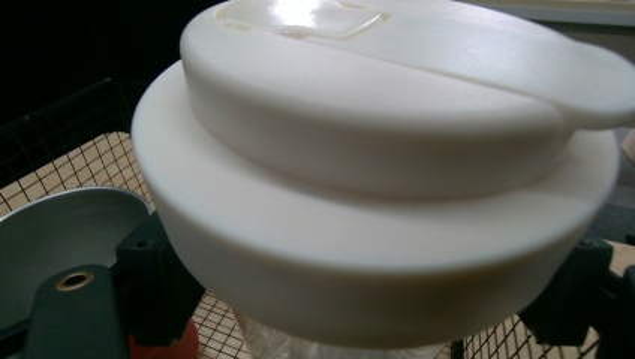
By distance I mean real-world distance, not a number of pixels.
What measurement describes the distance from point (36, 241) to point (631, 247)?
0.510 meters

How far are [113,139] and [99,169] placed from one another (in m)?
0.081

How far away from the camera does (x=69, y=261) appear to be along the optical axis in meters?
0.189

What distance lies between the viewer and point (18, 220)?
168mm

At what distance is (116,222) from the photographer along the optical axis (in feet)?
0.635

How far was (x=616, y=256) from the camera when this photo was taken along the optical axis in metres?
0.328

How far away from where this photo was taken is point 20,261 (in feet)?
0.560

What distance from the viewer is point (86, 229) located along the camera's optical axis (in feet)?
0.627

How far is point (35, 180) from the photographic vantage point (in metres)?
0.429

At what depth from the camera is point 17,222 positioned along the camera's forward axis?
167 mm

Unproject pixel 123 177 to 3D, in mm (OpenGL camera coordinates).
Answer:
(-259, 3, -433)

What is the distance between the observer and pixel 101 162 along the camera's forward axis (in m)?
0.459

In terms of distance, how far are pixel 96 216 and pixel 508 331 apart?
1.027 feet

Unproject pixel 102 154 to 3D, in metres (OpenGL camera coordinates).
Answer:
(-0.308, 0.035, -0.465)

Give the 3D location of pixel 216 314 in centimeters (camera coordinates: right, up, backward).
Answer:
(-8.5, -11.5, -27.4)
